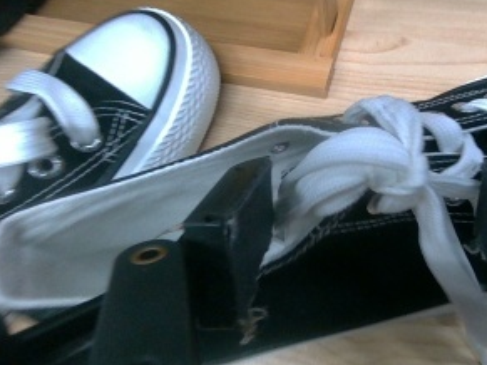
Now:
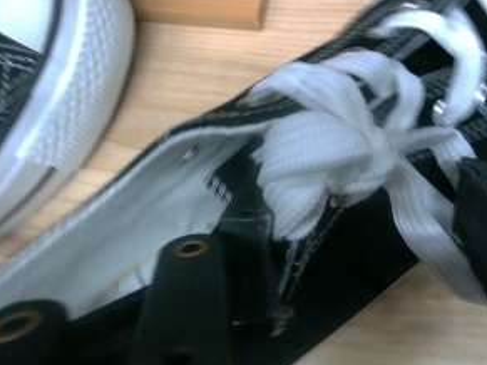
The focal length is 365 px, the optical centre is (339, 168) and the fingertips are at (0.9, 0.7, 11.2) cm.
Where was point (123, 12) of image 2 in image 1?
[214, 77]
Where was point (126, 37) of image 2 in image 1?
[213, 97]
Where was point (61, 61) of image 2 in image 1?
[164, 115]
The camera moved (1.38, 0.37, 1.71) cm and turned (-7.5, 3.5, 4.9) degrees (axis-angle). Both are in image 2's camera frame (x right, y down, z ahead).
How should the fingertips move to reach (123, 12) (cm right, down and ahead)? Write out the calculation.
In image 1: (214, 77)
Lens distortion: small
Without the rotation = (214, 77) rotated by (7.5, -3.5, -4.9) degrees = (173, 34)
Shift in x = 173 − 123 = 50 px
Pixels from centre = 173 − 339 = -166 px
Depth = (focal length × move right − pixels from centre × move ahead) / shift = (365 × 1.38 − (-166) × 1.71) / 50 = (503.7 − (-283.86)) / 50 = 787.56 / 50 = 15.8 cm
Right of the camera ≈ -9.5 cm
Down from the camera ≈ -6.8 cm
From the fingertips = (right, down, depth) − fingertips = (-9.5, -6.8, 15.8) − (0.9, 0.7, 11.2) = (-10.4, -7.5, 4.6) cm
Between the fingers? no
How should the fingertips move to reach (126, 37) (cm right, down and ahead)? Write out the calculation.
In image 1: (213, 97)
Lens distortion: small
Without the rotation = (213, 97) rotated by (7.5, -3.5, -4.9) degrees = (175, 56)
Shift in x = 175 − 126 = 49 px
Pixels from centre = 175 − 339 = -164 px
Depth = (focal length × move right − pixels from centre × move ahead) / shift = (365 × 1.38 − (-164) × 1.71) / 49 = (503.7 − (-280.44)) / 49 = 784.14 / 49 = 16.0 cm
Right of the camera = (x − centre x) × depth / focal length = (126 − 339) × 16.0 / 365 = -9.3 cm
Down from the camera = (y − centre y) × depth / focal length = (37 − 168) × 16.0 / 365 = -5.7 cm
From the fingertips = (right, down, depth) − fingertips = (-9.3, -5.7, 16.0) − (0.9, 0.7, 11.2) = (-10.2, -6.4, 4.8) cm
Between the fingers? no
